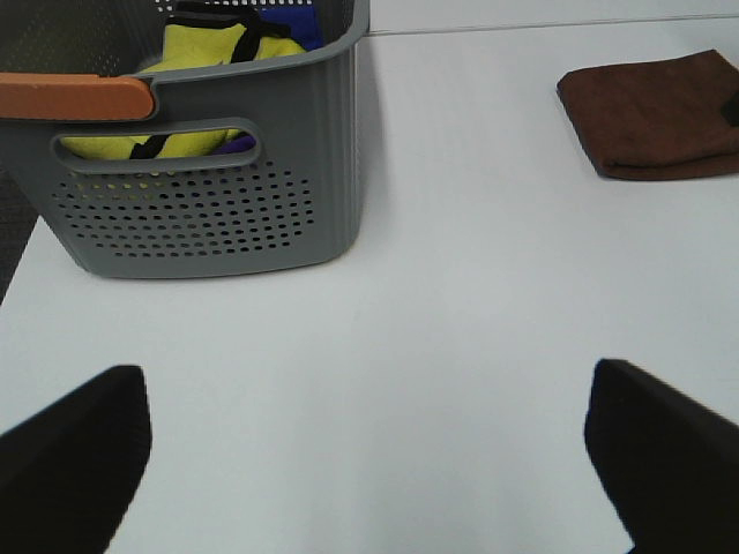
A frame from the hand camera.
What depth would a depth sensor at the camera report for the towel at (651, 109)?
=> 51.5 cm
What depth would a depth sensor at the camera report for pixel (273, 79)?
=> 29.4 cm
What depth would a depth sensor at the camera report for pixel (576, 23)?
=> 65.1 cm
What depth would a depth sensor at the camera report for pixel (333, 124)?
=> 33.2 cm
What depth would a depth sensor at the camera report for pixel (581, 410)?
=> 35.5 cm
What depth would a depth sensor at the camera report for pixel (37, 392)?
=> 38.2 cm
